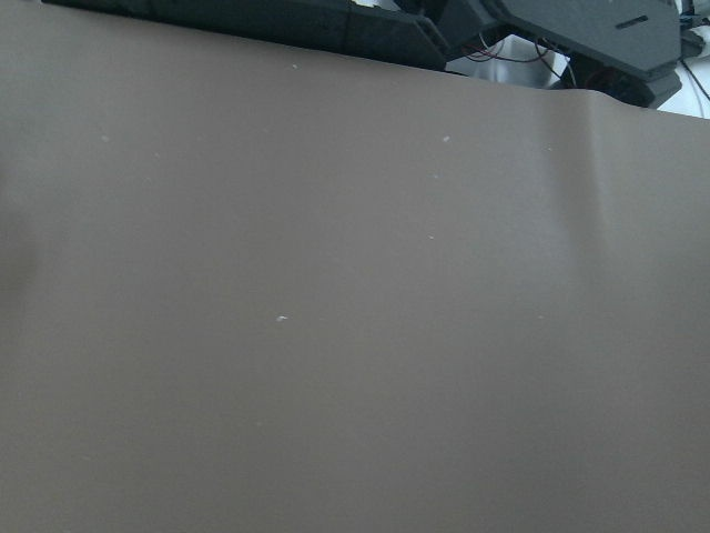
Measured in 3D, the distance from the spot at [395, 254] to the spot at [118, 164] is 26 cm.
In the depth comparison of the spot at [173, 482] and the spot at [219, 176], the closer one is the spot at [173, 482].
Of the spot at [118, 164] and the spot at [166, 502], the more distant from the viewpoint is the spot at [118, 164].
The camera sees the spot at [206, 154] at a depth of 48 cm.
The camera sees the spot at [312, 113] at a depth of 50 cm.
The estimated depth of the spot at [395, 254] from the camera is 46 cm.
